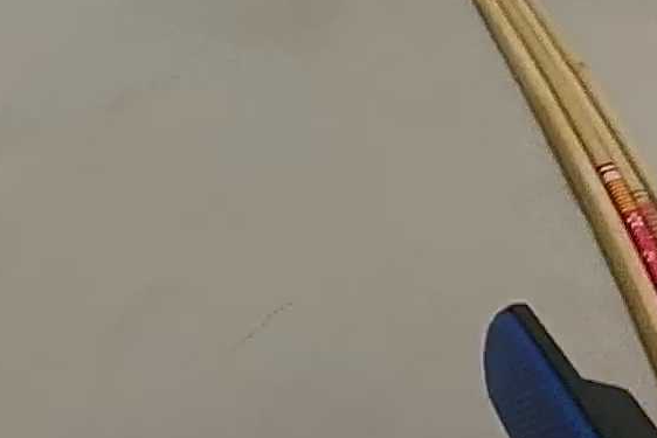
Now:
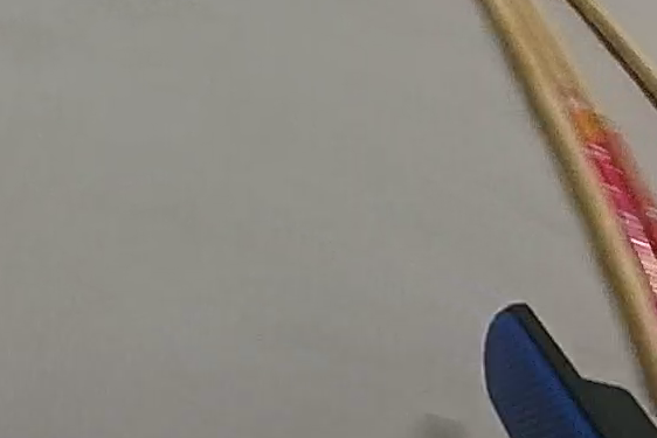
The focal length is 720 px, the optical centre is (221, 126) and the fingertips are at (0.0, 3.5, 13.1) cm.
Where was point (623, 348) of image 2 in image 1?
[649, 394]
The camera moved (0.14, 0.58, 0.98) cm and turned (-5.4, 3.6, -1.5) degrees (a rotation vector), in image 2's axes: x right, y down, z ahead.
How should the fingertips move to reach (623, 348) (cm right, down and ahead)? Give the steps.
In image 1: (649, 394)
Lens distortion: too large to triangulate
Estimated depth ≈ 13.8 cm
Right of the camera ≈ 9.0 cm
Down from the camera ≈ 5.0 cm
From the fingertips = (right, down, depth) - fingertips = (9.0, 5.0, 13.8) - (0.0, 3.5, 13.1) = (9.0, 1.5, 0.7) cm
Between the fingers? no
